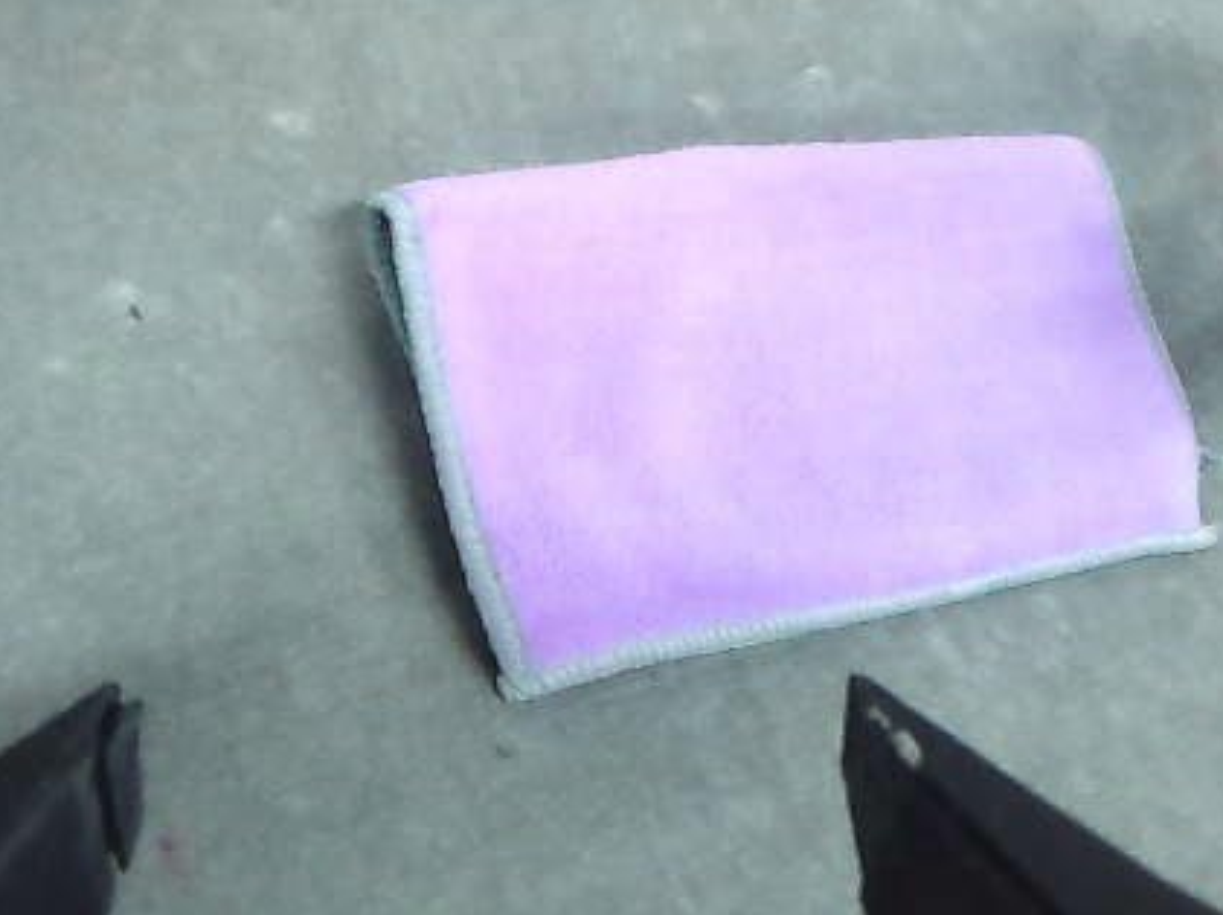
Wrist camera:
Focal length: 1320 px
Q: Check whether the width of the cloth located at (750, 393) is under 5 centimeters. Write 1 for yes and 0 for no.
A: 0
